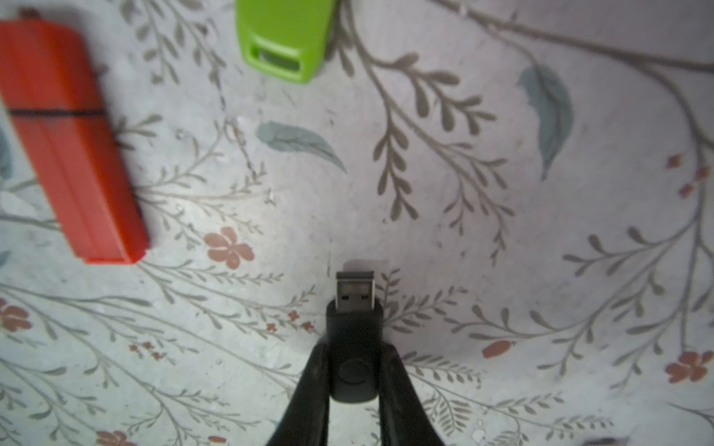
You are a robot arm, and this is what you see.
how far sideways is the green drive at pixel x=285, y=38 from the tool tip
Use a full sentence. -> Centering the tool tip on the green drive at pixel x=285, y=38 calls for a sideways translation of 0.014 m to the left.
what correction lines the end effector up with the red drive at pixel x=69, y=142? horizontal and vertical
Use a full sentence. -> You point straight at the red drive at pixel x=69, y=142 after moving 0.067 m to the left and 0.077 m up.
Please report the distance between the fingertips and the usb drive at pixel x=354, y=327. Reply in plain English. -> Distance from the fingertips to the usb drive at pixel x=354, y=327: 0.019 m.
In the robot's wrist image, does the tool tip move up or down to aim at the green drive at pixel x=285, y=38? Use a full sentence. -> In image space, the end effector points at the green drive at pixel x=285, y=38 after moving up.
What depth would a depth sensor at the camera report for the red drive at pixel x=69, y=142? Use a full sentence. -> The camera sees the red drive at pixel x=69, y=142 at a depth of 0.058 m.
